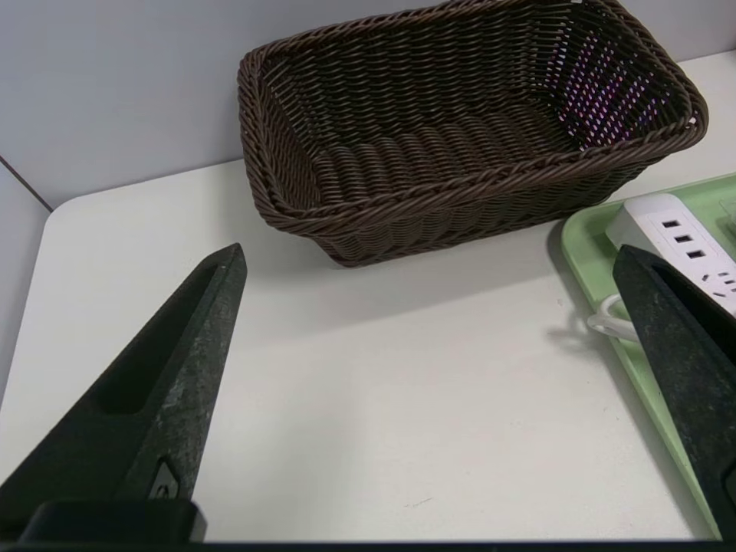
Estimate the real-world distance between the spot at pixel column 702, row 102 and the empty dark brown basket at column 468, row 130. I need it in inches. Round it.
7 inches.
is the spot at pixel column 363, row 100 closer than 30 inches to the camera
Yes.
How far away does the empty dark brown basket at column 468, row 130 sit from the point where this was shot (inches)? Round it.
18 inches.
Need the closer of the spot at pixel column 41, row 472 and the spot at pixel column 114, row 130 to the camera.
The spot at pixel column 41, row 472.
